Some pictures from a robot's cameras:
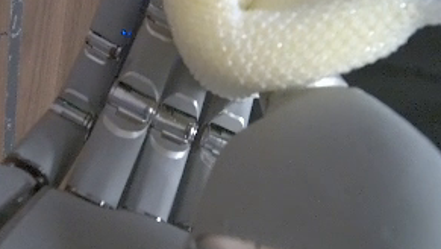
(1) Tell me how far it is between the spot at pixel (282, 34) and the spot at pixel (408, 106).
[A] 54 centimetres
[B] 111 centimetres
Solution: A
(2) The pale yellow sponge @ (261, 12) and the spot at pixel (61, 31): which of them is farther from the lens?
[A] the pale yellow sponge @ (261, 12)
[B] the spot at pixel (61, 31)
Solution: B
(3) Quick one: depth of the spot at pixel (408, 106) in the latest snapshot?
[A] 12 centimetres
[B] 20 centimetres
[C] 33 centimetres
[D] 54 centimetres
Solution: D
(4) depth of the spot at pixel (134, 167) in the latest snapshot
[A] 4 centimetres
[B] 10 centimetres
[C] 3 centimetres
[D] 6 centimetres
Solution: B
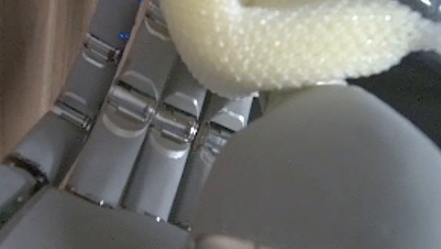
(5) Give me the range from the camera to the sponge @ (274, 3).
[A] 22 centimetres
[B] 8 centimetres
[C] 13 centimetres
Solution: B
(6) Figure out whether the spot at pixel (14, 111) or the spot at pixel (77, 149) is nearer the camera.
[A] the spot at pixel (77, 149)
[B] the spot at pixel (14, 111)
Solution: A
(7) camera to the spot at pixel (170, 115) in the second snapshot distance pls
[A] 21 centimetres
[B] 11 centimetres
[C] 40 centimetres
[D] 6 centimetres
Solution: B
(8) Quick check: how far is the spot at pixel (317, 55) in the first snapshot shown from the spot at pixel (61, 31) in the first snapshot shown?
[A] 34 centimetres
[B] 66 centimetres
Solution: A
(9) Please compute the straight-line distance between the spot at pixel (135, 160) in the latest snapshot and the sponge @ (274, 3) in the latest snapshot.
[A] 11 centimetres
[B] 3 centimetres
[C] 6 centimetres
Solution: C
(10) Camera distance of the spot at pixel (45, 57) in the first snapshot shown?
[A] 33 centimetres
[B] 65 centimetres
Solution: A
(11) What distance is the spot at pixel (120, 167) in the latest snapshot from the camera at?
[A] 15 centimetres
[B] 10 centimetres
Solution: B
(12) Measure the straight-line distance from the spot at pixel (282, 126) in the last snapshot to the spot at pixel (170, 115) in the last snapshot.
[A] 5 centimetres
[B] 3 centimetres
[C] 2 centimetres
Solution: A
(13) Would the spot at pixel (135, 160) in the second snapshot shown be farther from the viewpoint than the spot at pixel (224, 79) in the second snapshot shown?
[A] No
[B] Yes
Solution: B
